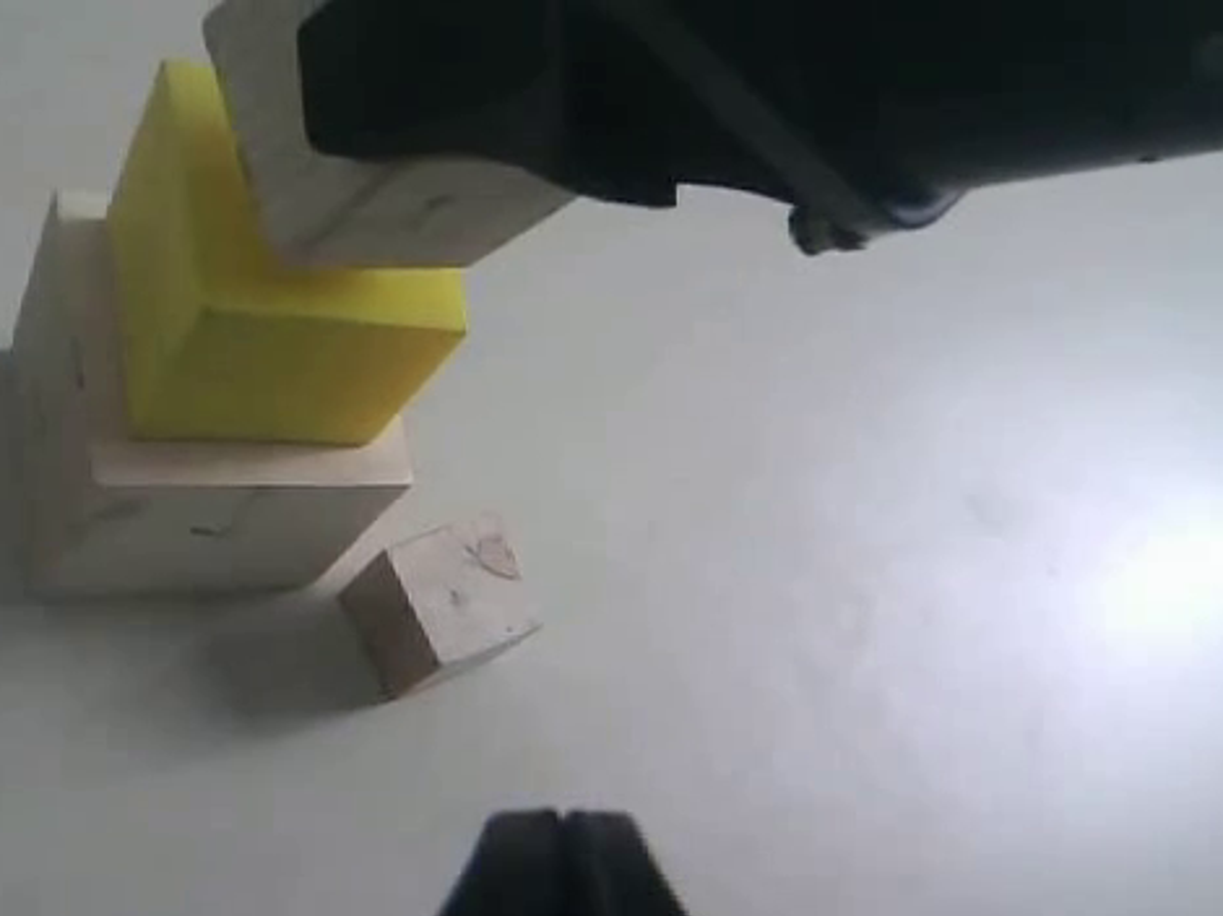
[request] To crop this photo so the yellow cube @ x=248, y=350 is cut out but the small wood cube @ x=441, y=599 stays in, which side should be trimmed: left or right?
[reply] Left.
[request] Rotate this image 180 degrees: would the yellow cube @ x=248, y=350 then appear higher than the small wood cube @ x=441, y=599?
[reply] No.
[request] Reading this image like a line of Arabic text, which would you reach first, the small wood cube @ x=441, y=599 or the yellow cube @ x=248, y=350?
[reply] The small wood cube.
